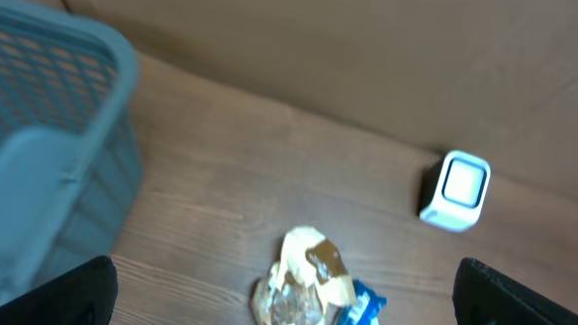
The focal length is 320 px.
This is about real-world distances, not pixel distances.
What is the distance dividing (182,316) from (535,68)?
2.109 ft

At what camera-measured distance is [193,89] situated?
0.659 meters

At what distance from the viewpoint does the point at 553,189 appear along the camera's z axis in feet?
2.302

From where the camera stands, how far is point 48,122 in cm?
54.5

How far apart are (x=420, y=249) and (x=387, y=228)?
0.229 ft

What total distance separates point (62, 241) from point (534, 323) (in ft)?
1.195

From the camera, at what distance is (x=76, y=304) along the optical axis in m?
0.068

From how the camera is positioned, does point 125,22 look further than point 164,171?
Yes

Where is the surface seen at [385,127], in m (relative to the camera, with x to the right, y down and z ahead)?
(0.201, -0.074, 0.677)

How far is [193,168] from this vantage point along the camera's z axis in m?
0.587

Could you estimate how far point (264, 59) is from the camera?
24.02 inches

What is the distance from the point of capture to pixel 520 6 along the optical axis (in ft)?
1.330

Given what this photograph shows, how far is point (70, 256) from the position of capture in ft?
1.096

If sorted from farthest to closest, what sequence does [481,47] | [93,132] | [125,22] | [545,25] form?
[125,22] > [481,47] > [545,25] > [93,132]

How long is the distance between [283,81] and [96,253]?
0.437 metres

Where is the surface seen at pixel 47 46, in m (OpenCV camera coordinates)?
(-0.282, -0.135, 0.364)

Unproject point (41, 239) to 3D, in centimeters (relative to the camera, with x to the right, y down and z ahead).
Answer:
(-21.1, 6.5, 26.5)

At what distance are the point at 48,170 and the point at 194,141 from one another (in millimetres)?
249

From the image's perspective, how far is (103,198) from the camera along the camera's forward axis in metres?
0.377

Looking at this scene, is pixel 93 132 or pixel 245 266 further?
pixel 245 266

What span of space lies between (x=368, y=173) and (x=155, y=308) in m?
0.445

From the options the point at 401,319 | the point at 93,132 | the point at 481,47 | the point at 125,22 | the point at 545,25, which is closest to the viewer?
the point at 93,132

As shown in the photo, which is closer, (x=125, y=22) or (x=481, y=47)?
(x=481, y=47)
